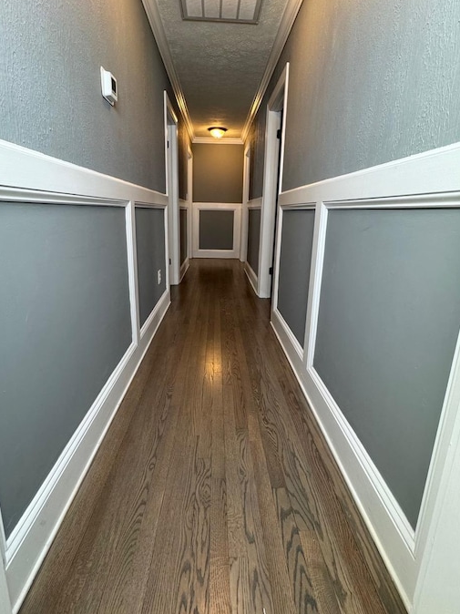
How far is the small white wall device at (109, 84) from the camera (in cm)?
123.0
